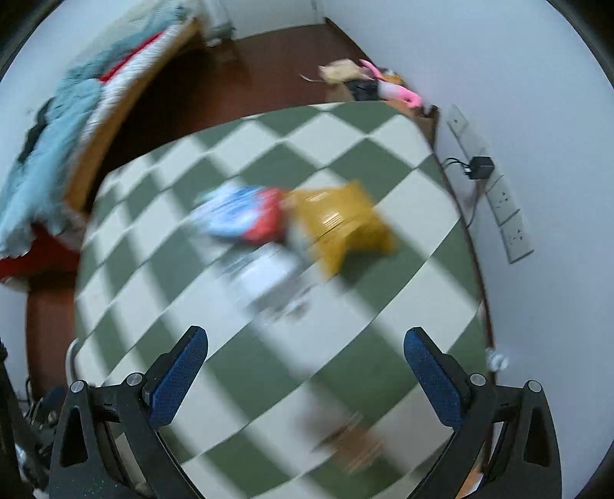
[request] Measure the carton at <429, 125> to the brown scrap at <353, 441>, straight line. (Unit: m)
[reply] 0.790
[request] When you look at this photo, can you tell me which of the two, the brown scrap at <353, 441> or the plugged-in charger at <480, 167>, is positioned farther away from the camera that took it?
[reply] plugged-in charger
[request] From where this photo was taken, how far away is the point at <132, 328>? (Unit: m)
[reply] 0.225
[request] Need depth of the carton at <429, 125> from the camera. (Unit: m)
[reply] 0.574
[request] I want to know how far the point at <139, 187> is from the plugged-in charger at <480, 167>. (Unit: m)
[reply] 0.657
